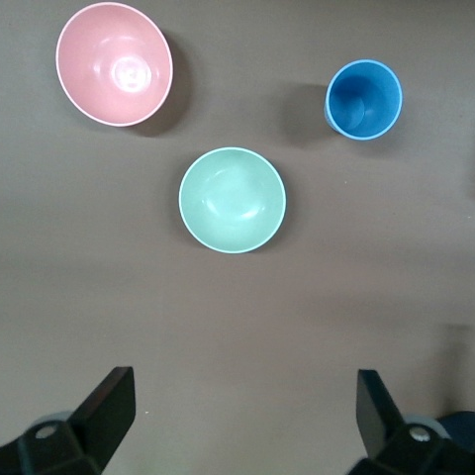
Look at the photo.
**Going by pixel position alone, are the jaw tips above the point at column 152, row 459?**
yes

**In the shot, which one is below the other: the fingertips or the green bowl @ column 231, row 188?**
the fingertips

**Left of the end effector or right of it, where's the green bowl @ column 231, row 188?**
left

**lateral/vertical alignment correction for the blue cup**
right 13.3 cm / up 20.4 cm

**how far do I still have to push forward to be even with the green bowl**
~38.1 cm

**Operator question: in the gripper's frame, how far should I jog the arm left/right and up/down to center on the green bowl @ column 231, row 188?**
left 4.6 cm / up 8.6 cm

